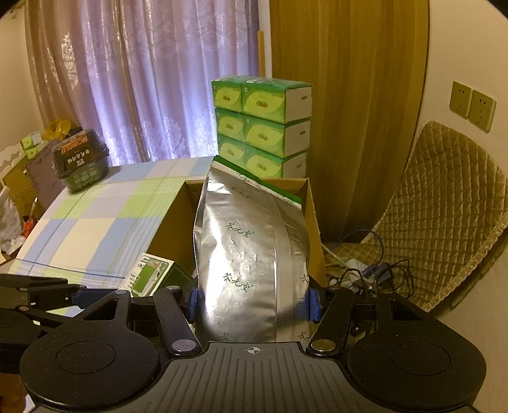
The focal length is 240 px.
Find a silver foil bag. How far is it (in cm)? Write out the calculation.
Location: (251, 251)
Edge pixels: (198, 256), (307, 255)
Span in the image = √((307 − 198)² + (256 − 255)²) = 109 px
Real span ≈ 5.5 cm
Depth = focal length × real span ÷ span in the image = 240 × 5.5 ÷ 109 = 12.1 cm
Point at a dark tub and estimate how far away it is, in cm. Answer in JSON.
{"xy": [81, 161], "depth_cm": 59.0}
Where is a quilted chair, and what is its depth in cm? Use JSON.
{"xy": [444, 215], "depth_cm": 46.9}
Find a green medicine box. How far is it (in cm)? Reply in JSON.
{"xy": [150, 275], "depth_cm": 18.0}
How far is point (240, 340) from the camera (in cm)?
9.6
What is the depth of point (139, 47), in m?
1.063
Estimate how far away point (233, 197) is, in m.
0.135
